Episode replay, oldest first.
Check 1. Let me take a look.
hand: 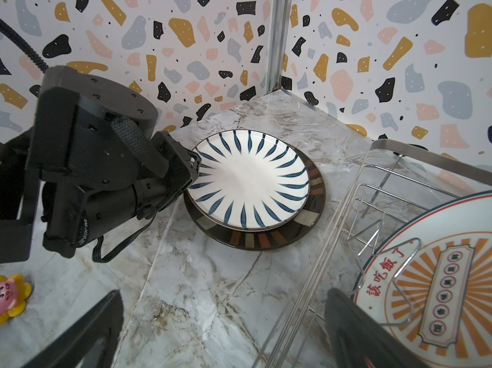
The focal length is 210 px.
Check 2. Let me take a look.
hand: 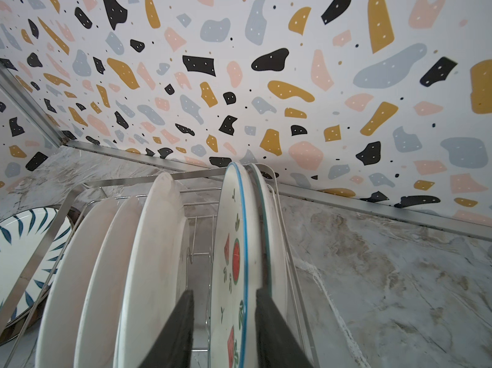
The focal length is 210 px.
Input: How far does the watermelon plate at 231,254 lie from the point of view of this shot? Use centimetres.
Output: 19.1 centimetres
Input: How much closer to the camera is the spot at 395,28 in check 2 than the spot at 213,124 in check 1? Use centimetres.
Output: 25.9 centimetres
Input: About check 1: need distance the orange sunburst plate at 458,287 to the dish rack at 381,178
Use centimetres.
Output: 22.9 centimetres
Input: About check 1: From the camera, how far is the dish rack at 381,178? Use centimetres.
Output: 38.4 centimetres
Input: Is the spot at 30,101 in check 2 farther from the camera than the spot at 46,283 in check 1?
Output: yes
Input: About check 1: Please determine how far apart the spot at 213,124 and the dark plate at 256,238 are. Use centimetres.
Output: 30.6 centimetres
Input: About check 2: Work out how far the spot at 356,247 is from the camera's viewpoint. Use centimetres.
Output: 33.2 centimetres
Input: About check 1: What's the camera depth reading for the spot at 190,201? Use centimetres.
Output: 30.1 centimetres
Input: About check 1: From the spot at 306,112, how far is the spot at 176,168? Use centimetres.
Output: 39.1 centimetres
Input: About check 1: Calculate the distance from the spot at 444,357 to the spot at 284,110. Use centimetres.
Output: 46.3 centimetres
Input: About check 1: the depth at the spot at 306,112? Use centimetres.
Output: 51.6 centimetres
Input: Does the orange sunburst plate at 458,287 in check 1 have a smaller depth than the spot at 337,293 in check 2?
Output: yes
